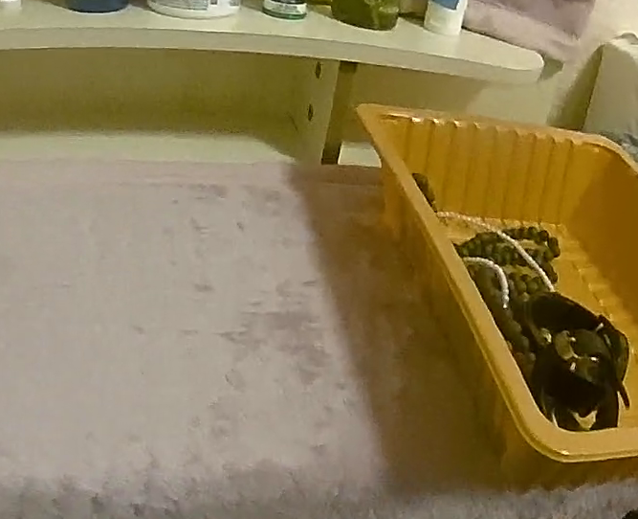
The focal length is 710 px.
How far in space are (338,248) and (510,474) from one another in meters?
0.168

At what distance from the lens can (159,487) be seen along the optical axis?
0.266 meters

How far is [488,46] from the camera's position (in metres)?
0.496

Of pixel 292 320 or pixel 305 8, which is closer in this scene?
pixel 292 320

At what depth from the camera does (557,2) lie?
525 mm

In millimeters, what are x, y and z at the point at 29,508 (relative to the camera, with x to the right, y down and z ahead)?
(-111, 96, 250)

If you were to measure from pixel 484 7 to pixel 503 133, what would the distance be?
0.126m

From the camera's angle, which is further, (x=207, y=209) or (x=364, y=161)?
(x=364, y=161)

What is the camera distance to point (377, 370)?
34.2 centimetres

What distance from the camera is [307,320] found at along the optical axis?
361 millimetres

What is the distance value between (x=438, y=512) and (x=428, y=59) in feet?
0.933

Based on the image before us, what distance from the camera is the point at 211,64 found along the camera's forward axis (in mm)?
515

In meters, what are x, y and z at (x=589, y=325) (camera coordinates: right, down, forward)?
(0.136, 0.027, 0.339)

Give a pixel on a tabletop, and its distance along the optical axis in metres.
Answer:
(18, 360), 0.299 metres

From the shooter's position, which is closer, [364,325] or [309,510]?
[309,510]

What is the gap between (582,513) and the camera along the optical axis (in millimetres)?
337

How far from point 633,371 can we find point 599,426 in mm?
111

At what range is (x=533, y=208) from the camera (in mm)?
483
